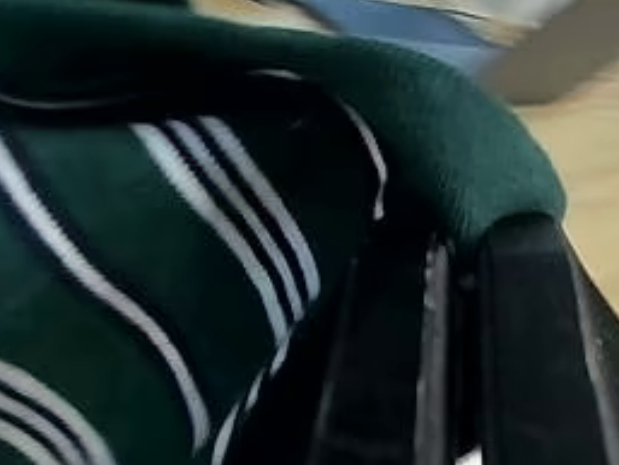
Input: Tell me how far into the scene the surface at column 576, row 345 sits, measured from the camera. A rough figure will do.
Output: 6 cm
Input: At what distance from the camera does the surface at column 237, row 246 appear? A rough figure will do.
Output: 12 cm
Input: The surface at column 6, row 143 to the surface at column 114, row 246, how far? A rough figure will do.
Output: 3 cm
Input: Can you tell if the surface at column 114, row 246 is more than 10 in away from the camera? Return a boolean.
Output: false
